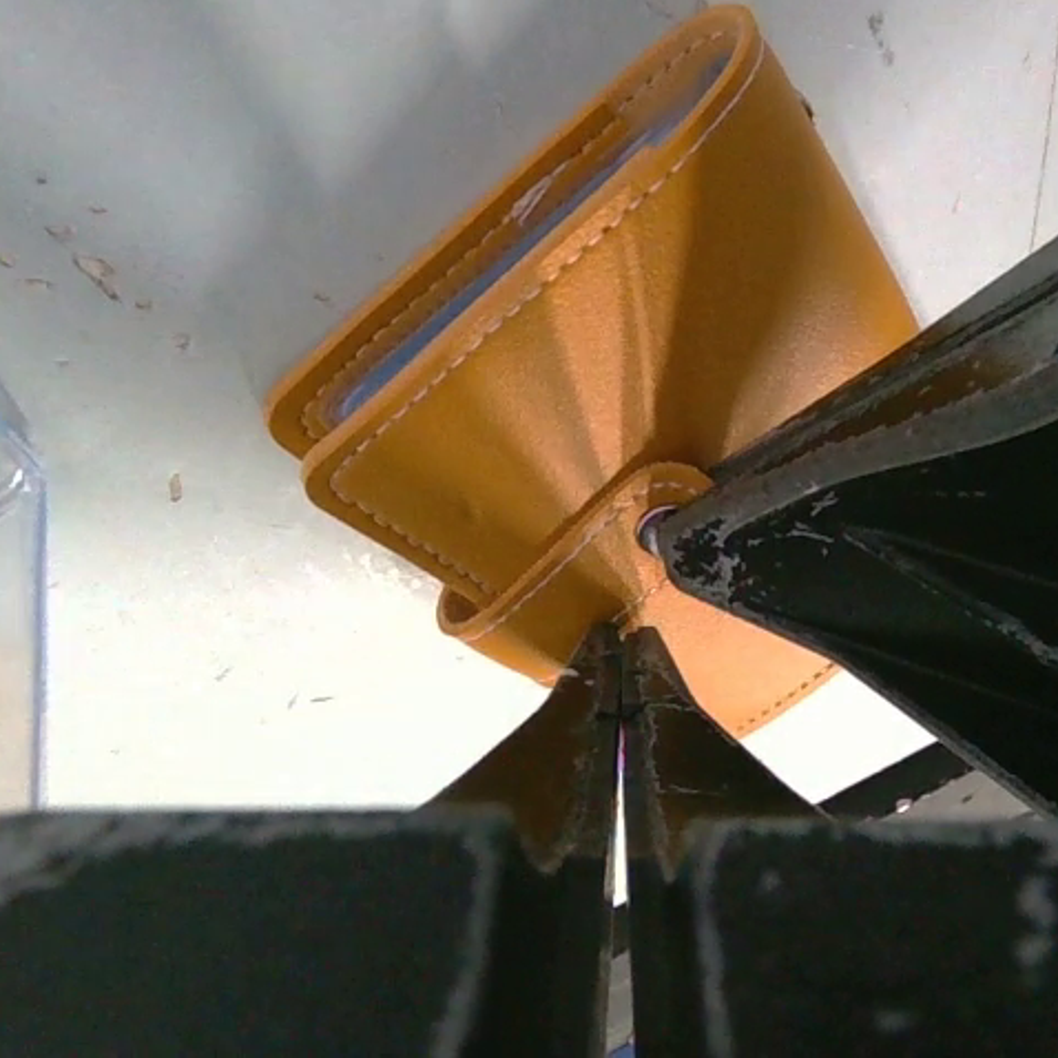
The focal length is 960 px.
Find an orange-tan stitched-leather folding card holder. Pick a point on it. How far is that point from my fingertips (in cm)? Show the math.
Where the fingertips would meet: pixel (622, 650), depth ≈ 14.9 cm
Orange-tan stitched-leather folding card holder: pixel (656, 295), depth ≈ 11.5 cm
Forward = object depth - fingertip depth = 11.5 - 14.9 = -3.4 cm
Right of the fingertips ≈ 0.4 cm
Down from the fingertips ≈ -4.7 cm
Total distance = sqrt(forward^2 + right^2 + down^2) = sqrt((-3.4)^2 + 0.4^2 + (-4.7)^2) = 5.8 cm
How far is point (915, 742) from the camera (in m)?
0.249
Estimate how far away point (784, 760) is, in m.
0.226
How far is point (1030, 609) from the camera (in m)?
0.098
